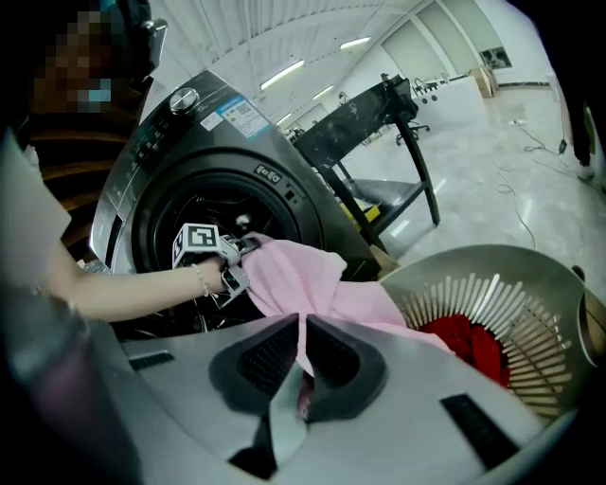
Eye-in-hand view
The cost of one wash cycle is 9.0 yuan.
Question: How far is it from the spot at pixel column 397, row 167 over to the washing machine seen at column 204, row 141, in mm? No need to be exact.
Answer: Around 2210 millimetres.

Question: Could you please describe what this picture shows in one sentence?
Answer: A fisheye view from a gripper shows a person's arm with a handheld device holding pink cloth in front of a dark front-loading washing machine, with a laundry basket to the right.

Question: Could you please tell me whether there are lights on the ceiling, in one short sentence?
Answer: Yes, there are lights on the ceiling.

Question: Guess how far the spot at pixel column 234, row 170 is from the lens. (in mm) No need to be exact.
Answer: That's 264 millimetres.

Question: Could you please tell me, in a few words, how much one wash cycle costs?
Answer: 9.0 yuan

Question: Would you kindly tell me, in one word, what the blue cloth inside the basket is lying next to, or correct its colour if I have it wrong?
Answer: Red

